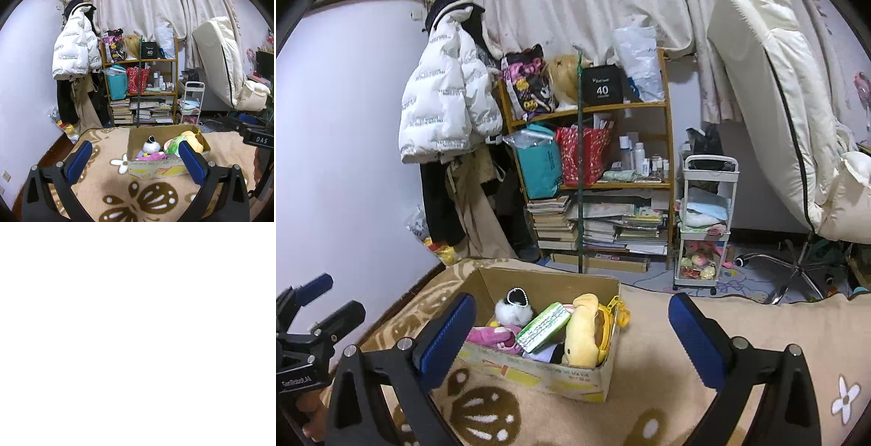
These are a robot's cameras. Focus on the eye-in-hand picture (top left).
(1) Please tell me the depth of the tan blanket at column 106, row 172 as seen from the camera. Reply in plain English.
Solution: Judging by eye, the tan blanket at column 106, row 172 is 31.2 cm from the camera.
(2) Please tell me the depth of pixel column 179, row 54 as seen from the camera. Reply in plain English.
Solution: Judging by eye, pixel column 179, row 54 is 101.6 cm from the camera.
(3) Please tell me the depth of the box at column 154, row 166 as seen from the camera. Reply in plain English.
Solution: Judging by eye, the box at column 154, row 166 is 24.5 cm from the camera.
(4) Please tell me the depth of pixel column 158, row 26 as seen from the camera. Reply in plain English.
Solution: Judging by eye, pixel column 158, row 26 is 78.4 cm from the camera.
